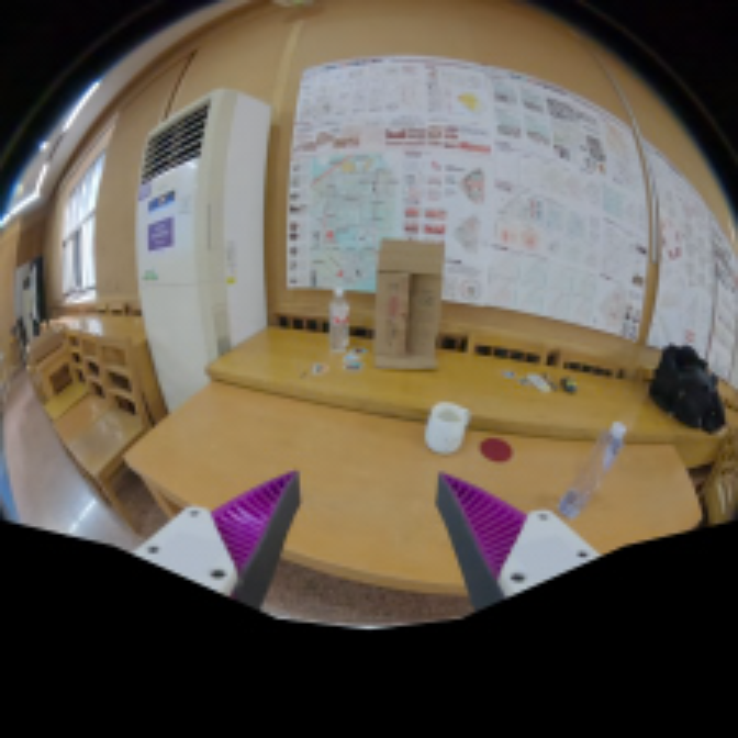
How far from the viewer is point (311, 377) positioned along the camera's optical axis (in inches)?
34.09

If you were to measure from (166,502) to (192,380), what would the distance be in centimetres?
60.7

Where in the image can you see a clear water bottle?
(607, 449)

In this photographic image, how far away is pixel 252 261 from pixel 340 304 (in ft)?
1.48

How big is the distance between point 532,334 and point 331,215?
0.95 meters

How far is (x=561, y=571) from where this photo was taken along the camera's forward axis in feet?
0.18

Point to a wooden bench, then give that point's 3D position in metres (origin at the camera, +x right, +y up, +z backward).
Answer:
(331, 370), at (-0.121, -0.009, -0.908)

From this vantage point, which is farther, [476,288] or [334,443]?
[476,288]

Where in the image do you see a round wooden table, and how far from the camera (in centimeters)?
[331, 462], 61.3 centimeters

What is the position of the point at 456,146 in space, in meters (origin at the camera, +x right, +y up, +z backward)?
(0.331, 0.843, -0.813)

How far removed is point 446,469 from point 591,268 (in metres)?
1.00

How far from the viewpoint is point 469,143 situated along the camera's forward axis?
792 mm

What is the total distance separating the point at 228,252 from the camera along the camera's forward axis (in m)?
0.90

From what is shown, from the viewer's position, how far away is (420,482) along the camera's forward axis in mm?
570

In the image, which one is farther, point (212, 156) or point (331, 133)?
point (331, 133)

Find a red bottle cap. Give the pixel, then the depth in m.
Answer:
[499, 449], 0.661 m

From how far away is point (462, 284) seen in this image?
1036 mm

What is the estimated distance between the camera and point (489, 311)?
106.0 centimetres

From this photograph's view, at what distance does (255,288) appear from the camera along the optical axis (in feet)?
3.70

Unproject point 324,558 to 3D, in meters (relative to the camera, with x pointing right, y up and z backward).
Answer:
(-0.075, -0.317, -0.398)

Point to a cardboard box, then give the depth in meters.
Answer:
(410, 301), 0.972 meters

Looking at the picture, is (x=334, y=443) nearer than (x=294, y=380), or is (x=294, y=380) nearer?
(x=334, y=443)

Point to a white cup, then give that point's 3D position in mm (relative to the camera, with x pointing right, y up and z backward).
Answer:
(449,426), at (176, -129, -606)
